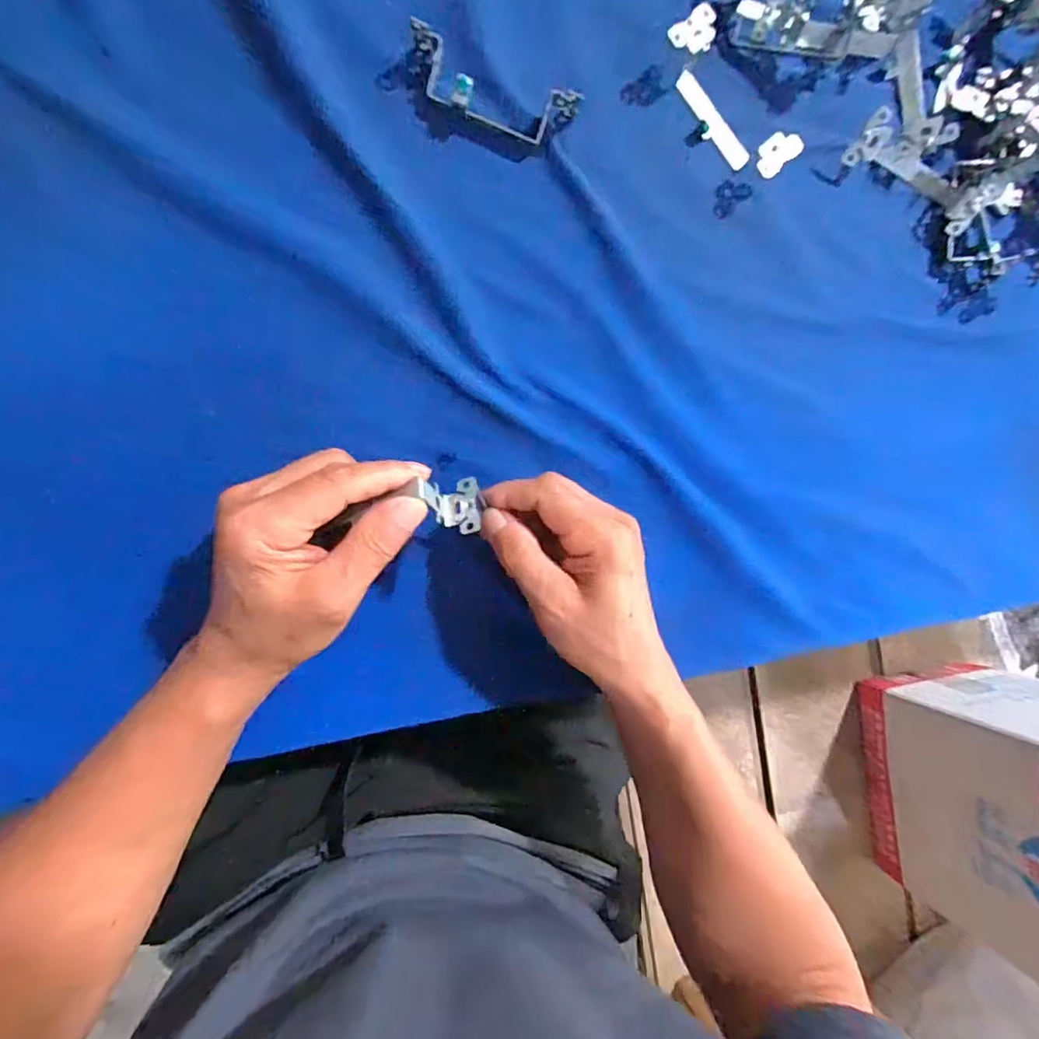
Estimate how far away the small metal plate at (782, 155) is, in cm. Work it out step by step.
Edge pixels: (757, 171), (799, 135)
True size: about 3.5 cm
Apparent size = sqrt((799 - 757)^2 + (171 - 135)^2) = 55 px
Focal length: about 530 px
Distance from the camera = focal length * true size / apparent size = 530 * 3.5 / 55 = 33.7 cm
